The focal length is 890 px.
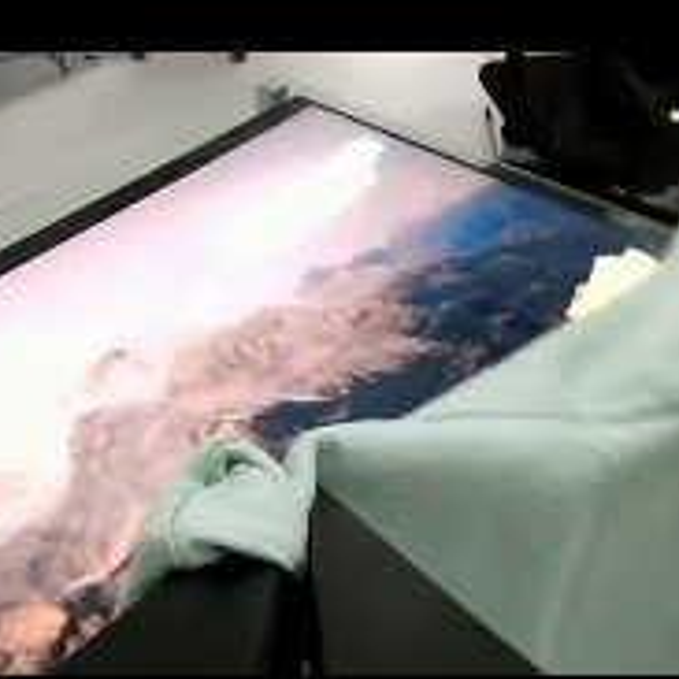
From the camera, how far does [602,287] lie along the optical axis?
3.633ft

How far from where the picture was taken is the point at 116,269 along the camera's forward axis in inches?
43.70

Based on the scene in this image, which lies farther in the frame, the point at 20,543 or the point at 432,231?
the point at 432,231

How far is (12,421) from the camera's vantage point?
0.904 meters

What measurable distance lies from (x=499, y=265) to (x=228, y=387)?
0.411m

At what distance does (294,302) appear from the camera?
1.082 meters

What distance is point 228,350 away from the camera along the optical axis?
3.302ft

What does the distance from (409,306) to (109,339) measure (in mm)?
359

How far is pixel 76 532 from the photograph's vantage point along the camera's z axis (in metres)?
0.807

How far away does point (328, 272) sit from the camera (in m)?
1.128

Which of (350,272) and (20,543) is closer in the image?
(20,543)

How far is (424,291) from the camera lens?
1.114m

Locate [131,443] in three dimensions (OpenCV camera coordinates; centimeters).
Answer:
(-21.1, 10.5, 89.3)

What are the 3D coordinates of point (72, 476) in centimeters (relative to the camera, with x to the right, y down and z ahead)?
(-26.1, 13.4, 85.5)

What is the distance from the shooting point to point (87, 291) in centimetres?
107.3

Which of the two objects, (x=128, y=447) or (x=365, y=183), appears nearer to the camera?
(x=128, y=447)

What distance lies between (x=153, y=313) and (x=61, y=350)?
11.9 centimetres

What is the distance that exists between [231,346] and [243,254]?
0.586ft

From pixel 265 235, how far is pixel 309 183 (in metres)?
0.144

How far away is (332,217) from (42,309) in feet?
1.335

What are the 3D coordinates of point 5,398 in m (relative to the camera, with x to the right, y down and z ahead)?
(-0.354, 0.063, 0.927)
